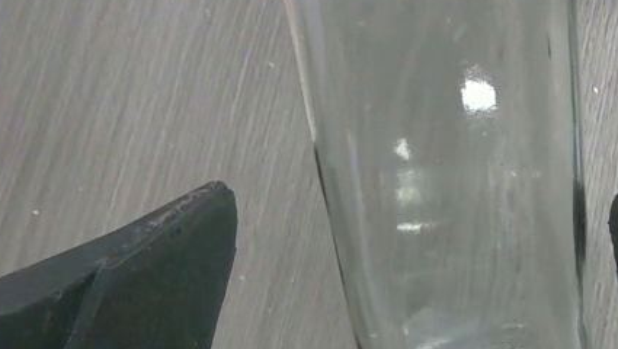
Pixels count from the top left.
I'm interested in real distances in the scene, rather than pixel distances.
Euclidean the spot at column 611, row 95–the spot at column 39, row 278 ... 24.8 cm
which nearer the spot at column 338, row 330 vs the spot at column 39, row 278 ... The spot at column 39, row 278
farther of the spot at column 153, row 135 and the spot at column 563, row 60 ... The spot at column 153, row 135
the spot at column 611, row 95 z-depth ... 26.8 cm
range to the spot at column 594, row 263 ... 26.3 cm
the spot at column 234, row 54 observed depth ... 33.8 cm
